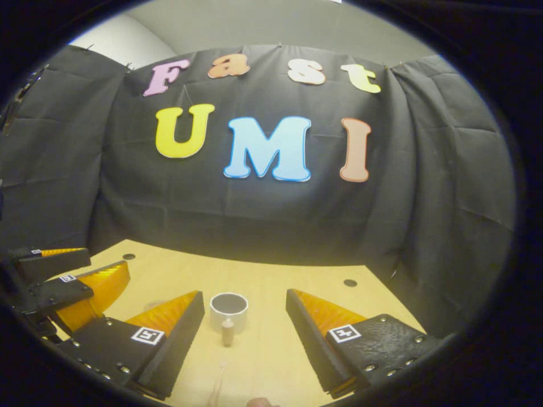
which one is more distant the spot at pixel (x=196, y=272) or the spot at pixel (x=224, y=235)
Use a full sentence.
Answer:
Between the spot at pixel (x=196, y=272) and the spot at pixel (x=224, y=235), the more distant from the lens is the spot at pixel (x=224, y=235).
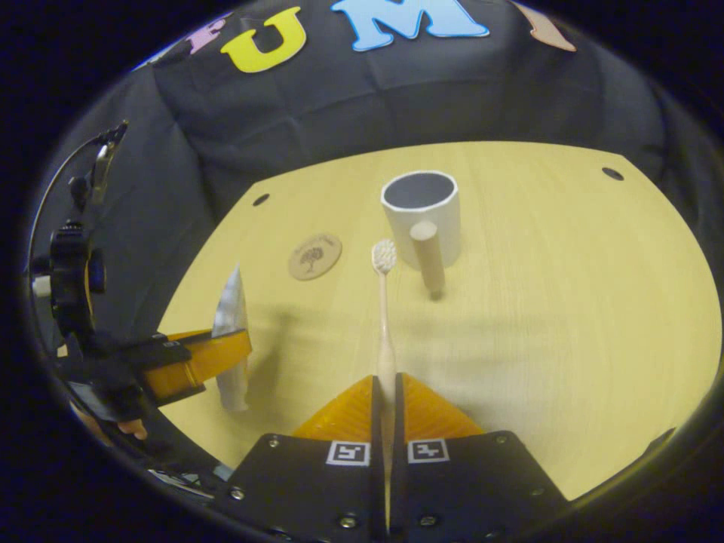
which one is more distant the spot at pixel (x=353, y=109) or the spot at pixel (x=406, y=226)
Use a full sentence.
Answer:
Between the spot at pixel (x=353, y=109) and the spot at pixel (x=406, y=226), the more distant from the lens is the spot at pixel (x=353, y=109).
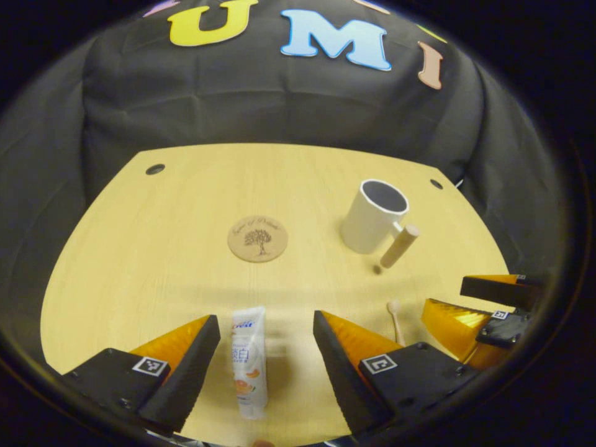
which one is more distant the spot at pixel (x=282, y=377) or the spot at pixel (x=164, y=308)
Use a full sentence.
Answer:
Between the spot at pixel (x=282, y=377) and the spot at pixel (x=164, y=308), the more distant from the lens is the spot at pixel (x=164, y=308).
